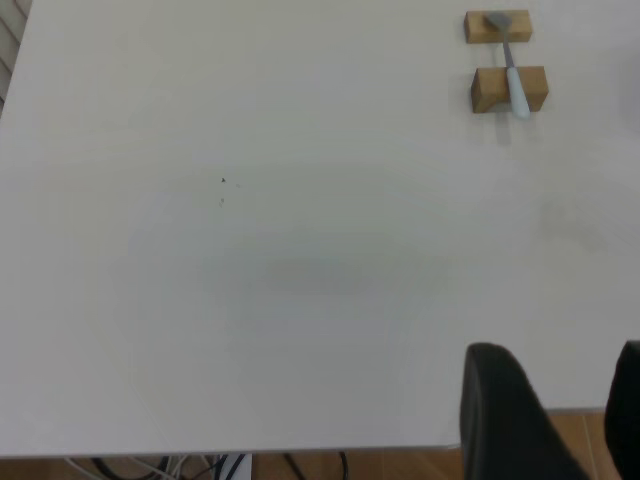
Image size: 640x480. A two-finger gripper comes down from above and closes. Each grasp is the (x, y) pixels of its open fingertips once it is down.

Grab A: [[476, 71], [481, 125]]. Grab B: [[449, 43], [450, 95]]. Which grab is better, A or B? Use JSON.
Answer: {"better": "A", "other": "misses"}

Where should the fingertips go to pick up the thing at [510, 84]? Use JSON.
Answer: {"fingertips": [[457, 95], [548, 121]]}

